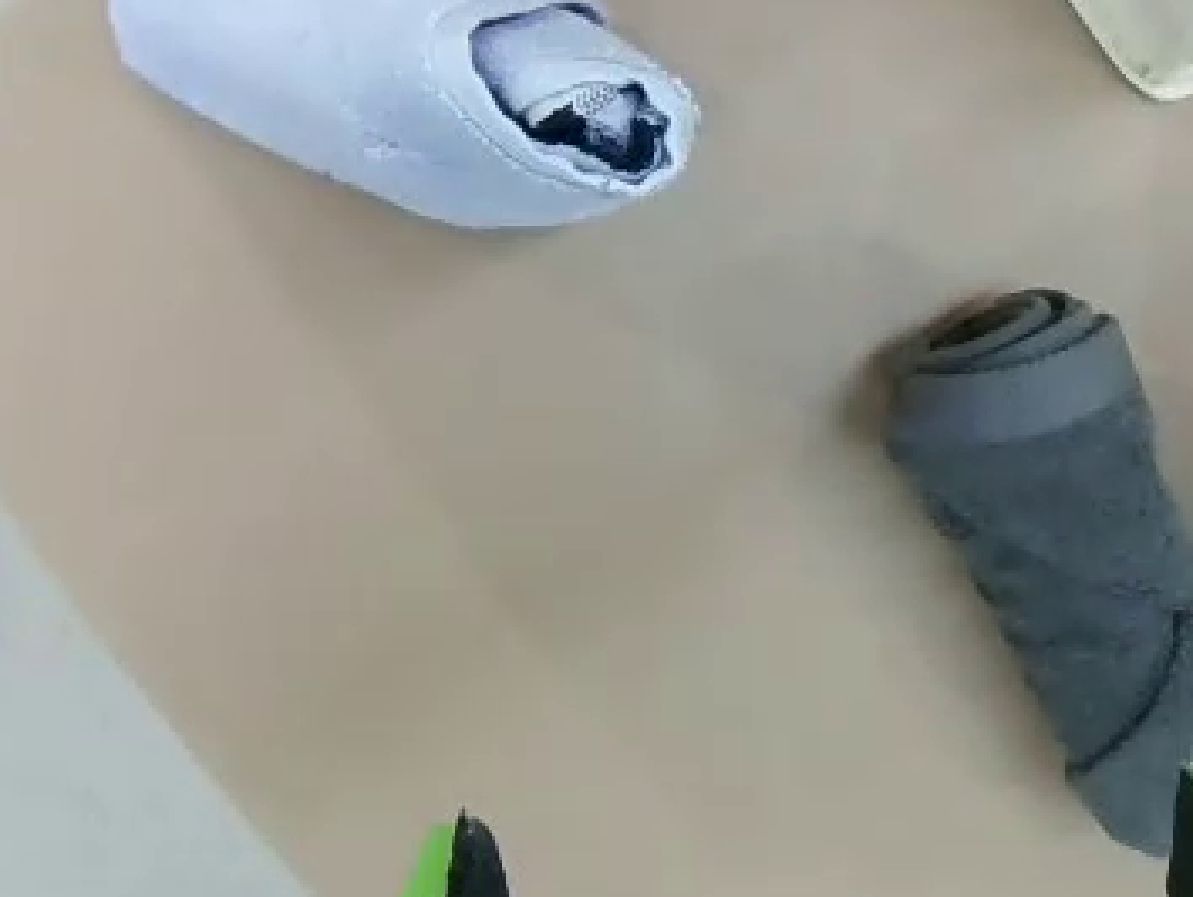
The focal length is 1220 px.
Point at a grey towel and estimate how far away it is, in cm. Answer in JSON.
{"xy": [1019, 429], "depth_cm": 35.1}
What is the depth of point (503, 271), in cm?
40.5
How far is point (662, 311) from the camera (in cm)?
41.3
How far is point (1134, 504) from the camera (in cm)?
35.5
